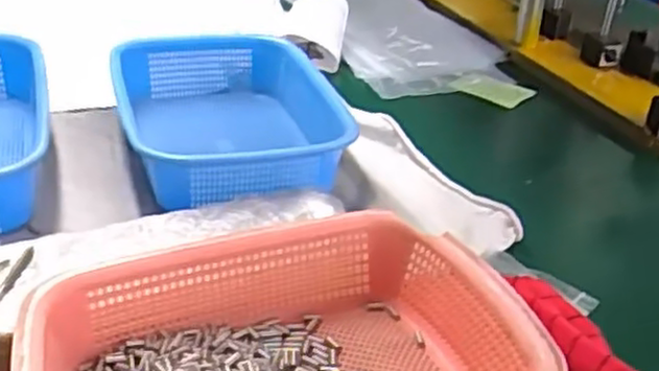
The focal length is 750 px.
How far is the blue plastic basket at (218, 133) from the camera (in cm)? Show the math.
Endpoints: (120, 125), (358, 125)
Actual size ≈ 24.0 cm
Size in pixels = 358 − 120 = 238 px
Depth = focal length × actual size ÷ size in pixels = 750 × 24.0 ÷ 238 = 75.6 cm
